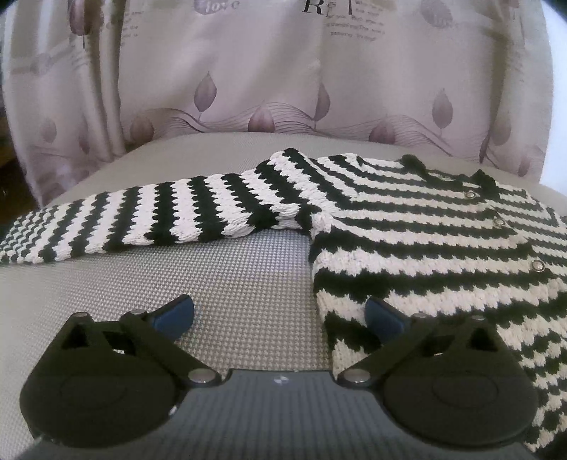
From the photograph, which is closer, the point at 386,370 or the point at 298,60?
the point at 386,370

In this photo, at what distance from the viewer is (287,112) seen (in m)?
0.457

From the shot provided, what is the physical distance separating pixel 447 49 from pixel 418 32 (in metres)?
0.074

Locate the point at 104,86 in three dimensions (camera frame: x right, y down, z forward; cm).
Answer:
(-33.6, -29.0, 36.9)

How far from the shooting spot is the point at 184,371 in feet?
0.199

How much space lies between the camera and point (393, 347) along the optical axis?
7.1cm

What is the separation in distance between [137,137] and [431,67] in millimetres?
607

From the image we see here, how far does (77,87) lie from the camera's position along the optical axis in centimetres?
35.2

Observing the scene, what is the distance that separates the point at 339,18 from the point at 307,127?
0.721ft

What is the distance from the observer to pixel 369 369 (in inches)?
2.43

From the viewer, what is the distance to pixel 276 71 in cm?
41.3

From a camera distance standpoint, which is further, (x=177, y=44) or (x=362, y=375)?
(x=177, y=44)

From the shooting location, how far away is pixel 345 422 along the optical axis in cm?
4.4

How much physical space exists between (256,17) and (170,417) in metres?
0.530

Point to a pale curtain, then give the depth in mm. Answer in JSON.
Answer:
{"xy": [284, 71], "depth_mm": 411}

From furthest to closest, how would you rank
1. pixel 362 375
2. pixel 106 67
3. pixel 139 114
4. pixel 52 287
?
pixel 139 114, pixel 106 67, pixel 52 287, pixel 362 375

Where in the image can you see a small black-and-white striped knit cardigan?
(418, 241)

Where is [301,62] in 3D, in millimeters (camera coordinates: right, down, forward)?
(42, -308, 394)

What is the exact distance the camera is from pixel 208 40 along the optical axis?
1.245 feet
